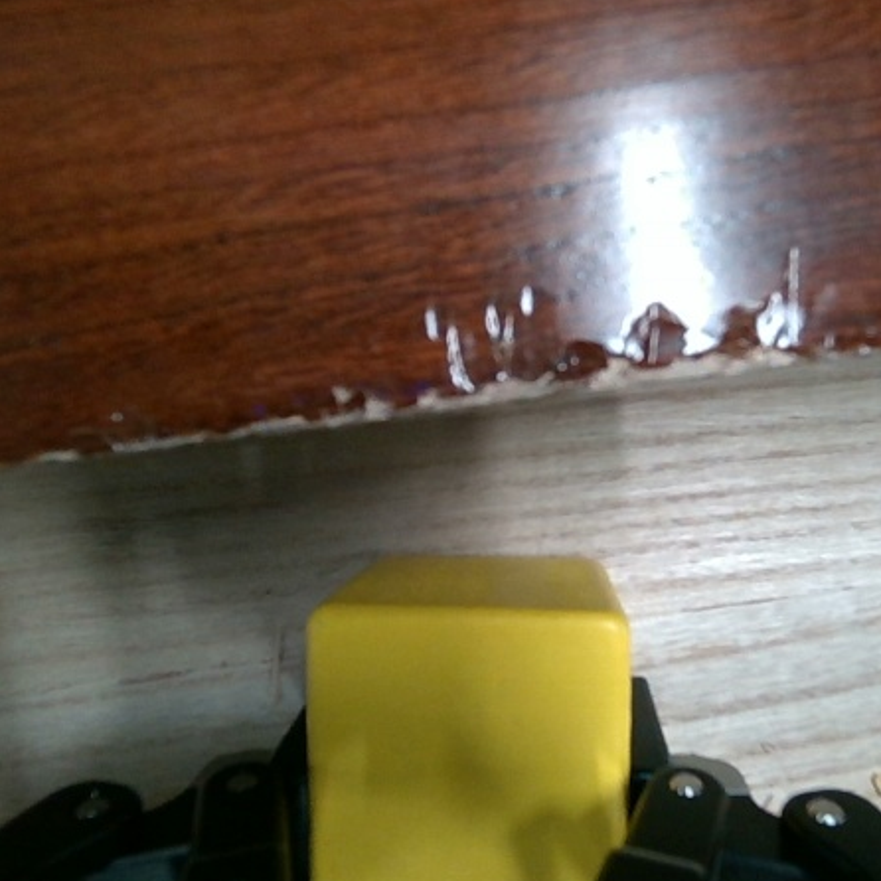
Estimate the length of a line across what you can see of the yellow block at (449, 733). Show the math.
Physical size ≈ 4.9 cm
Edges: (309, 733), (629, 733)
Apparent size = 629 - 309 = 320 px
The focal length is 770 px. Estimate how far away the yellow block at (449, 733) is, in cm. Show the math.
Distance = focal length × physical size / apparent size = 770 × 4.9 / 320 = 11.8 cm
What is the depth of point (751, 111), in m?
0.081
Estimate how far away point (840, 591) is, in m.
0.173
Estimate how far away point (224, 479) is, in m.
0.162
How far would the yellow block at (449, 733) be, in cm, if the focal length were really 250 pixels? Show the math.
Distance = focal length × physical size / apparent size = 250 × 4.9 / 320 = 3.8 cm
